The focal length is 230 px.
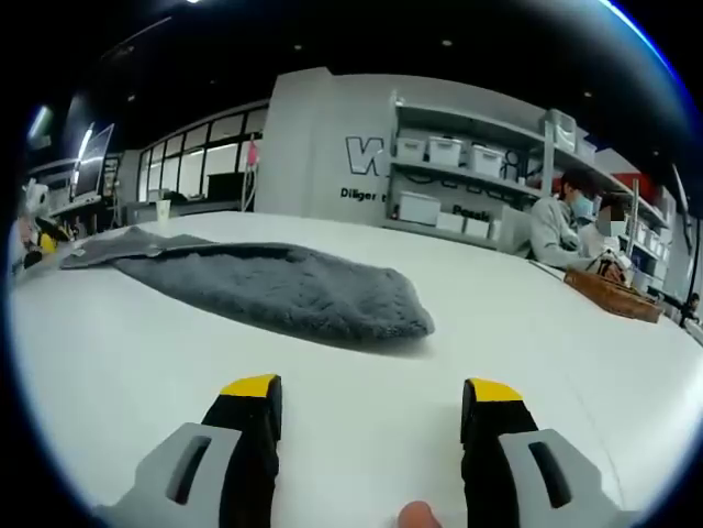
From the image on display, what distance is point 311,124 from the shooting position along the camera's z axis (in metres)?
2.386

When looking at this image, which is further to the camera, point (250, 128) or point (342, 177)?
point (250, 128)

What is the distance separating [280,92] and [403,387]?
3.461m

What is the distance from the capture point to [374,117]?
7.518 feet

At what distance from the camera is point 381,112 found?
7.412ft

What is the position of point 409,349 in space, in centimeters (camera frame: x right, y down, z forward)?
(3.6, 5.8, 17.0)

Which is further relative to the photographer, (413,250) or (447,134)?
(447,134)

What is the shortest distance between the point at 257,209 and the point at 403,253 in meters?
2.840

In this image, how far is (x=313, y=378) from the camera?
0.420ft

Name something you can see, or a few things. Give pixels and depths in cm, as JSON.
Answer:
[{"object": "towel", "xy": [275, 288], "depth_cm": 21.6}]

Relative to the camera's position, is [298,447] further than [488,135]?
No

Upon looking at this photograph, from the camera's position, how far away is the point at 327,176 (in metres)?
2.597

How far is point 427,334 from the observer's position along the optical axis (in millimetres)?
171

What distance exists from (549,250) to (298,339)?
45.48 inches

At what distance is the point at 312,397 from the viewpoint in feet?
0.372

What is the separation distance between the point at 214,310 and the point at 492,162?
2153mm

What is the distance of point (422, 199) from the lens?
2068 millimetres

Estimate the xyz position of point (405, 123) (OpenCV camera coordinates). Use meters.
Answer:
(0.478, -1.670, 2.171)
